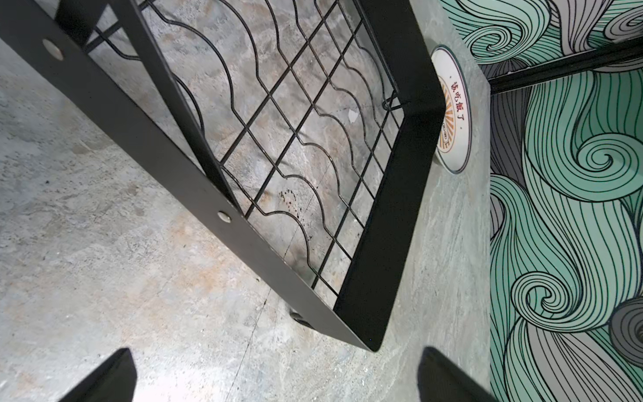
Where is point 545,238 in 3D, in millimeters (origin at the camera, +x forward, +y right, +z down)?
(751, 493, 77)

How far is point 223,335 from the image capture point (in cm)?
21.0

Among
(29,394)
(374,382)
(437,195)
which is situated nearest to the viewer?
(29,394)

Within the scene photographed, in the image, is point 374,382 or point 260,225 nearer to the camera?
point 260,225

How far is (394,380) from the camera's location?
0.396m

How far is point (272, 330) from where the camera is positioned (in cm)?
24.7

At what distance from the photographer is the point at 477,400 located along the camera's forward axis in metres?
0.078

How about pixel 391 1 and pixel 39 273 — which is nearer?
pixel 39 273

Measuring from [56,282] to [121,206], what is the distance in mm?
48

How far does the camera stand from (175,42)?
180 millimetres

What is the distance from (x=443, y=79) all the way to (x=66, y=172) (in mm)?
573

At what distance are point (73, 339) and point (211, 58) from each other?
183 millimetres

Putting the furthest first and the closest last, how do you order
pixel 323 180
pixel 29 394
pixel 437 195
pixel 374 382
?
1. pixel 437 195
2. pixel 374 382
3. pixel 323 180
4. pixel 29 394

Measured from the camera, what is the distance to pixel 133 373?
3.40 inches

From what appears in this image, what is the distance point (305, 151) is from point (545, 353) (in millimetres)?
742

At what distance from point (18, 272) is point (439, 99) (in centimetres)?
39.3

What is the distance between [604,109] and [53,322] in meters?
0.983

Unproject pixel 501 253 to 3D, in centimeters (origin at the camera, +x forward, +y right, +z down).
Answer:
(79.5, 42.5, 11.7)

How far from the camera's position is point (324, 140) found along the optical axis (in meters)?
0.295

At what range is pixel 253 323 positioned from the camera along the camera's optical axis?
0.231 meters

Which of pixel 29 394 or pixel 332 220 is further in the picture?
pixel 332 220

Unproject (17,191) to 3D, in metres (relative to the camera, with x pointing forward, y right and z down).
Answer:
(0.123, -0.150, -0.004)

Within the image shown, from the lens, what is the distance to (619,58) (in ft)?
2.379
